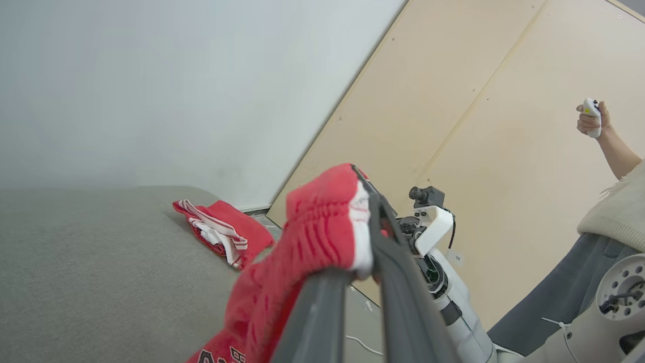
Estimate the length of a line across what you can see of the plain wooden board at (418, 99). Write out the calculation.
True size ≈ 53.2 cm
Opposite edges: (367, 63), (454, 125)
Apparent size = √((454 − 367)² + (125 − 63)²) = 107 px
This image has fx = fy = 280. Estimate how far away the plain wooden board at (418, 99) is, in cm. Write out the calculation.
Distance = focal length × true size / apparent size = 280 × 53.2 / 107 = 139.2 cm
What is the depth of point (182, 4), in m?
0.602
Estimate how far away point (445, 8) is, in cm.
131.9
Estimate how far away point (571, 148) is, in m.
1.157
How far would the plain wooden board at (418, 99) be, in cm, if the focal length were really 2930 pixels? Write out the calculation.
Distance = focal length × true size / apparent size = 2930 × 53.2 / 107 = 1456.8 cm
